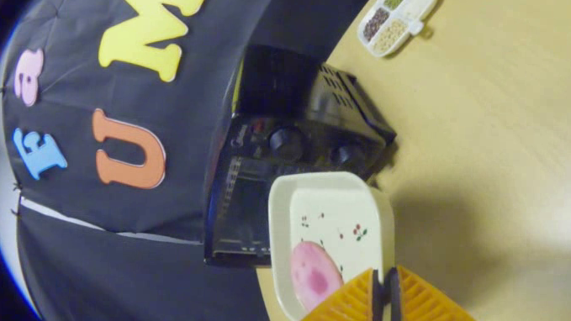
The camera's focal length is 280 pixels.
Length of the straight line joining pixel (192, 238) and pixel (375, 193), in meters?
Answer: That's roughly 1.184 metres.
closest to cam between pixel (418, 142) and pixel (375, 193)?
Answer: Pixel (375, 193).
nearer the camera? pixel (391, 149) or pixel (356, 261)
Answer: That would be pixel (356, 261).
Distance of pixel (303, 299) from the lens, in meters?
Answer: Depth: 0.201 metres.
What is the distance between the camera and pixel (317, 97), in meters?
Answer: Estimated at 0.307 metres.
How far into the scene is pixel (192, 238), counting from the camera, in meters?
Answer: Approximately 1.143 metres.
